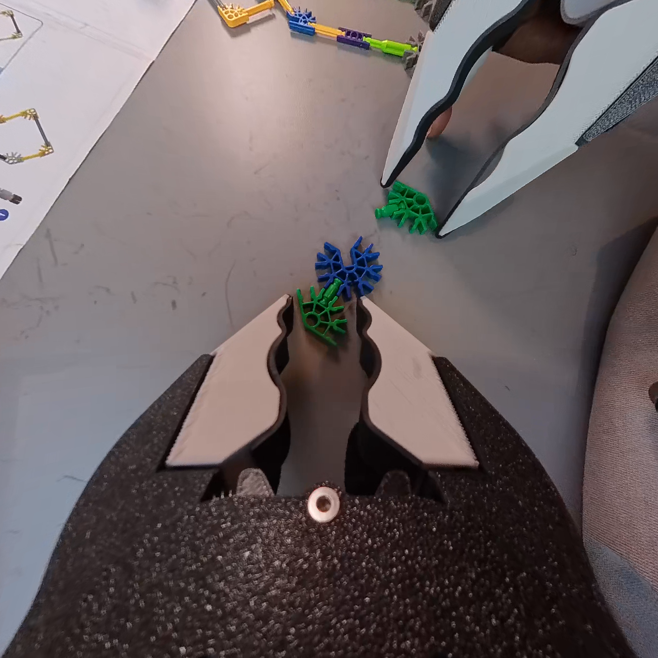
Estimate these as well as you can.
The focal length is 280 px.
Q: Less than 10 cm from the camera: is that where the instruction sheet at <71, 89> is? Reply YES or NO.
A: NO
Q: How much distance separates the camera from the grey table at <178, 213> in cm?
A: The camera is 16 cm from the grey table at <178, 213>.
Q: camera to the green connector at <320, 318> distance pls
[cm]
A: That's 15 cm.
